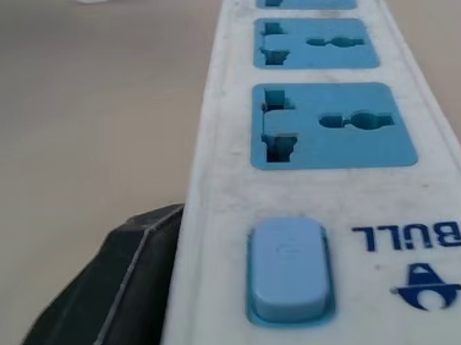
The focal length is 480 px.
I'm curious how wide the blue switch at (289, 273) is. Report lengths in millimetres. 11 mm or so.
